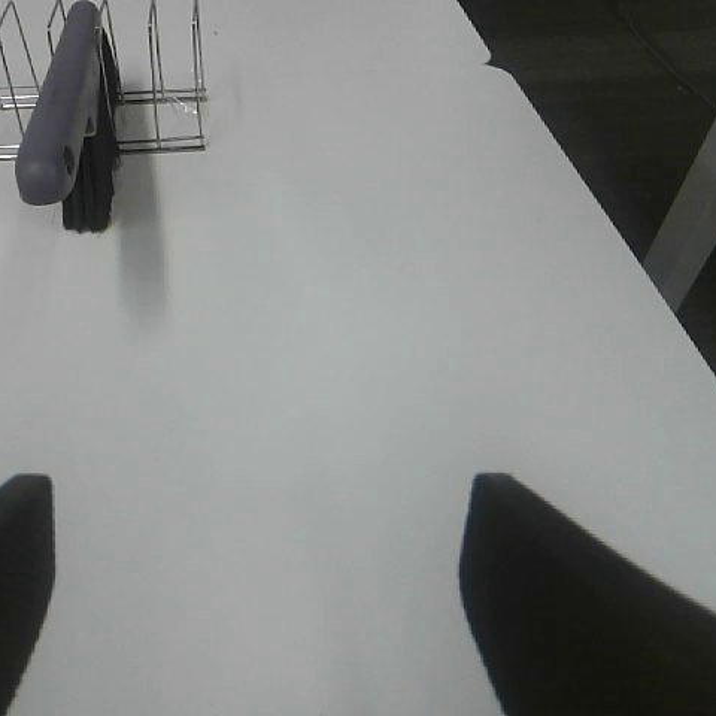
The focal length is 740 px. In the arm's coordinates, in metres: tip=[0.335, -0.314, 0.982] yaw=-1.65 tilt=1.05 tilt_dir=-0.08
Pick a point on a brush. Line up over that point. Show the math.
Brush: pixel (72, 112)
Going straight down, the gripper lands: below the image
Offset right in the image: about -0.105 m
Offset up in the image: about 0.333 m
Image right, in the arm's axes = (cos(yaw), sin(yaw)) = (cos(-1.65), sin(-1.65)) = (-0.079, -0.997)
Image up, in the arm's axes = (-sin(yaw), cos(yaw)) = (0.997, -0.079)
Move = offset right * image right + offset up * image up = -0.105 * (-0.079, -0.997) + 0.333 * (0.997, -0.079) = (0.340, 0.078) m
Target = tip + move = (0.335, -0.314) + (0.340, 0.078) = (0.675, -0.236) m
Distance to move = sqrt(0.340^2 + 0.078^2) = 0.349 m
Lined up before the move (within 0.02 m)? 0.349 >= 0.02, so no
